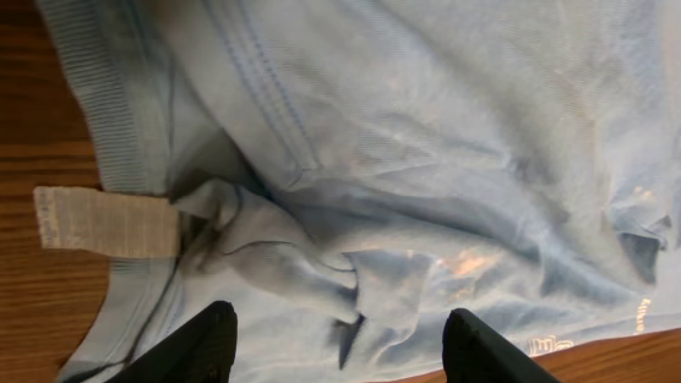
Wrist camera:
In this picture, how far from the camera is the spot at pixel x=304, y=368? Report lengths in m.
It's about 0.212 meters away.

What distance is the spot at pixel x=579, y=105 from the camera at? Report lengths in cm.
Around 17.4 centimeters.

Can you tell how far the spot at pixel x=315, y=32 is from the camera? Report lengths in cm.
Roughly 13.3 centimeters from the viewpoint.

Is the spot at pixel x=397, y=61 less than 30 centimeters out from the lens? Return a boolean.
true

